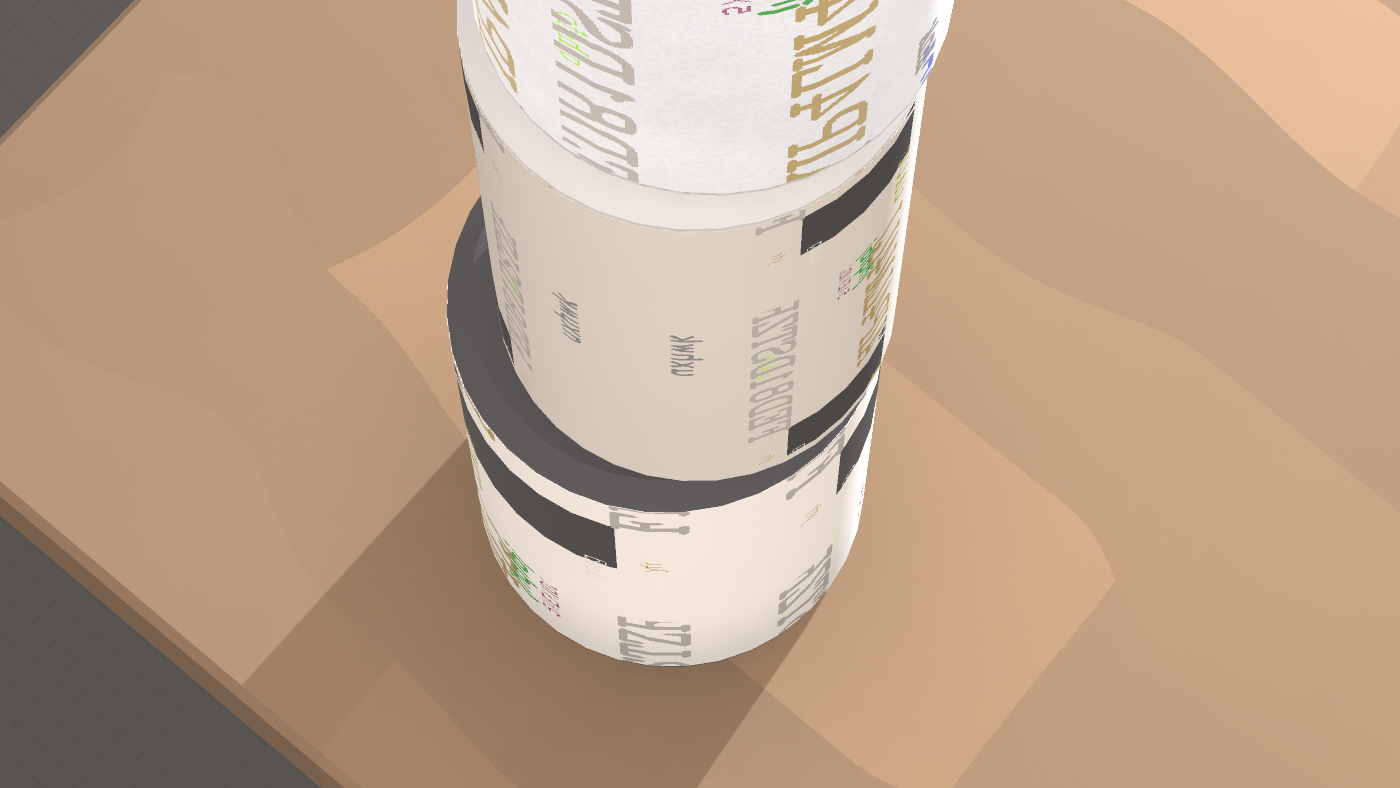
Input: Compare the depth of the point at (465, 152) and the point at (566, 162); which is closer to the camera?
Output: the point at (566, 162)
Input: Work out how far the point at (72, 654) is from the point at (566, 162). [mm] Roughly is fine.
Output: 1172 millimeters
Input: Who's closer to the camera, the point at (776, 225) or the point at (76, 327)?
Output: the point at (776, 225)
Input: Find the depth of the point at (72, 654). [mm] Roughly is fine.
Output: 1660 millimeters
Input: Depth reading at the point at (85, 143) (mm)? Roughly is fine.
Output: 774 millimeters
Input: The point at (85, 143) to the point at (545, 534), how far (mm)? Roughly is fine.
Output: 157 millimeters
